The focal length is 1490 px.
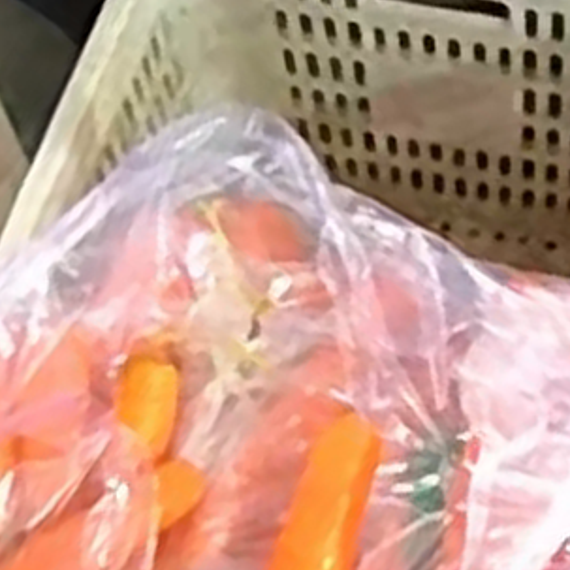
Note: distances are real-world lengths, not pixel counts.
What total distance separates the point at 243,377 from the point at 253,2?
1.038 feet

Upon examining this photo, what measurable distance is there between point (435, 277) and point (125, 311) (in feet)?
0.454

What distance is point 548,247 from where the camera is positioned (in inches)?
42.04

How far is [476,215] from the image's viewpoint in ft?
3.522

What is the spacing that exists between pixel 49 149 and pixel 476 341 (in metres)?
0.309

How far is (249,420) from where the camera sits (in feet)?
2.363

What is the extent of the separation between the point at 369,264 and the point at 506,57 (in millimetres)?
309

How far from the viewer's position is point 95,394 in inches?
26.14

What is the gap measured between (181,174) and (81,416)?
4.86 inches

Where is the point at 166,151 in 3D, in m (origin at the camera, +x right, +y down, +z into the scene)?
(-0.055, -0.062, 0.693)

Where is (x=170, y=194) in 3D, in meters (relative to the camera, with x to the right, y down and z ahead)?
(-0.054, -0.043, 0.707)

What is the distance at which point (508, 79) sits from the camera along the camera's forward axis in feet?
3.064

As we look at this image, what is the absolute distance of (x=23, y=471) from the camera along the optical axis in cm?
66.6

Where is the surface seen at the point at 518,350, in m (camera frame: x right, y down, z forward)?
(0.100, 0.028, 0.634)

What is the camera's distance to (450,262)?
2.163 ft

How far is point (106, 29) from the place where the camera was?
2.831 ft

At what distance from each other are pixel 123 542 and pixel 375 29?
0.422m

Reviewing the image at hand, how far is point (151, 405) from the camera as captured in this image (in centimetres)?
71.5
